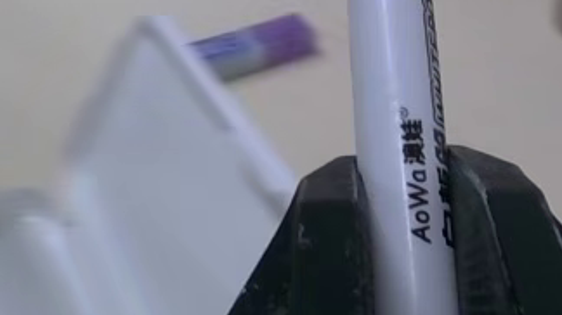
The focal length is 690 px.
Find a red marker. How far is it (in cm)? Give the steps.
Pixel: (394, 63)
Endpoints: (358, 155), (445, 149)
Apparent size = √((445 - 358)² + (155 - 149)²) = 87 px
Real size ≈ 1.2 cm
Depth = focal length × real size / apparent size = 690 × 1.2 / 87 = 9.5 cm
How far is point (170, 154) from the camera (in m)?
0.23
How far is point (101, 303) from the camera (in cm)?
25.5
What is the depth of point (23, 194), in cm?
29.0
